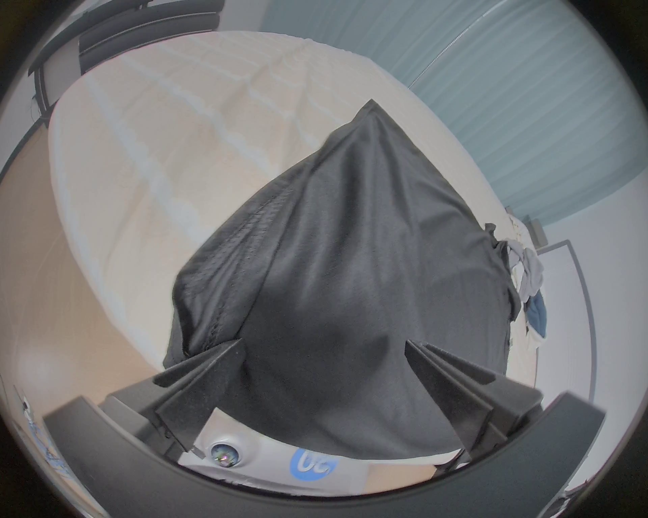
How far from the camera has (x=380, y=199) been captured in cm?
16.6

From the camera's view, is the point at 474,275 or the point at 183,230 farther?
the point at 474,275

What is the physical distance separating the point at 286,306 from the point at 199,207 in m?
0.08

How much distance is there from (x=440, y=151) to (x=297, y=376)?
580 mm

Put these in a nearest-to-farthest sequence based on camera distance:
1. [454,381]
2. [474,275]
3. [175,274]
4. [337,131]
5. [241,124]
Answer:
[454,381] < [175,274] < [241,124] < [337,131] < [474,275]

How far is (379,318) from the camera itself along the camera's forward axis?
12.4 cm

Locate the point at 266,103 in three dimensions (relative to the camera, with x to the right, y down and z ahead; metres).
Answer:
(-0.062, -0.171, 0.147)

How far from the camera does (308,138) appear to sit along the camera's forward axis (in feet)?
0.51

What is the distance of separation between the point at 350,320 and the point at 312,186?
106mm

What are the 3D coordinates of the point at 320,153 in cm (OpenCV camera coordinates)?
(-0.3, -10.0, 15.1)

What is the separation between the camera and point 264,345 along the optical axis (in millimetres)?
88

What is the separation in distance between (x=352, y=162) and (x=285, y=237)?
0.12 metres

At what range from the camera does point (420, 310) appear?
0.15m

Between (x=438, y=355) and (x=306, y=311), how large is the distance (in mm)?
74

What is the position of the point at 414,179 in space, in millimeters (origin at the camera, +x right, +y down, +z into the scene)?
(129, -112, 217)

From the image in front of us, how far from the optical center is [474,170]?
61.7 cm

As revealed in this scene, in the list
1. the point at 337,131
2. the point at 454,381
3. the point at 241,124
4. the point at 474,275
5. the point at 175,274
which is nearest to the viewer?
the point at 454,381

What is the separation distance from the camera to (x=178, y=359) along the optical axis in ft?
0.22

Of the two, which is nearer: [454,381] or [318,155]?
[454,381]

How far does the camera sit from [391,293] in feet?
0.44

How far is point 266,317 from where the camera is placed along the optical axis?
0.09 metres

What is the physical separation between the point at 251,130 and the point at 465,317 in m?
0.32
